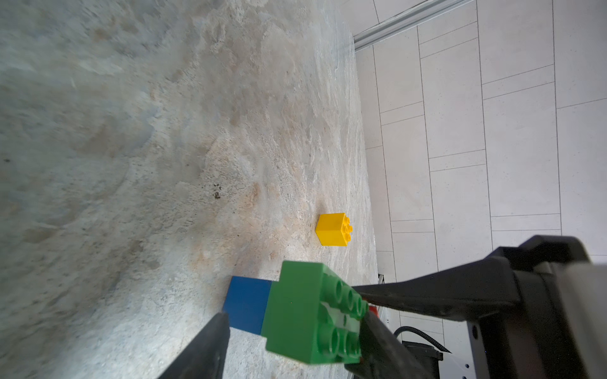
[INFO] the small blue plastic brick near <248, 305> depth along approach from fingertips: 1.3 inches
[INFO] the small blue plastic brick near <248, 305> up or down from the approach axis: down
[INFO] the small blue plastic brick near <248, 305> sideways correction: left: 1.2 inches
